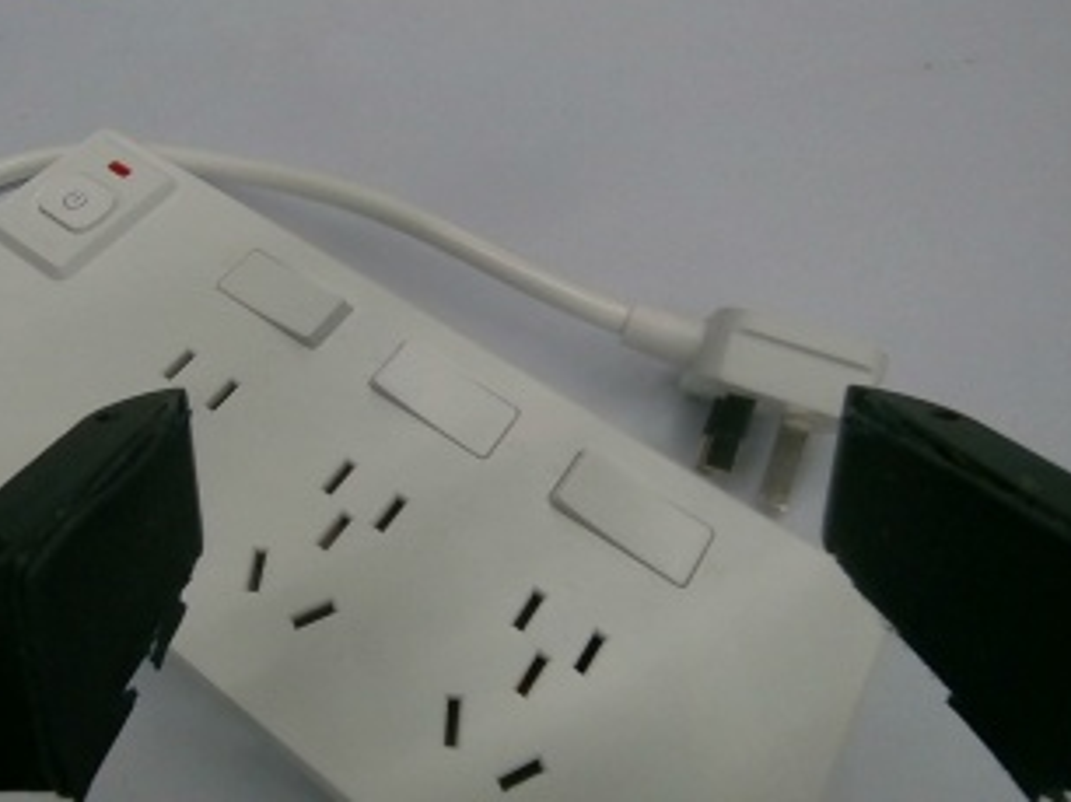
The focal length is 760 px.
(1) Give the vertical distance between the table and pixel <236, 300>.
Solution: 2.5 cm
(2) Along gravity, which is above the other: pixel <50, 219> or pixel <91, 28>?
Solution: pixel <50, 219>
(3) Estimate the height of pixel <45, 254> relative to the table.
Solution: 2.8 cm
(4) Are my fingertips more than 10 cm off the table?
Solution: no
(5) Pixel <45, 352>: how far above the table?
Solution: 2.5 cm
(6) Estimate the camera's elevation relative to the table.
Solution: 16.4 cm
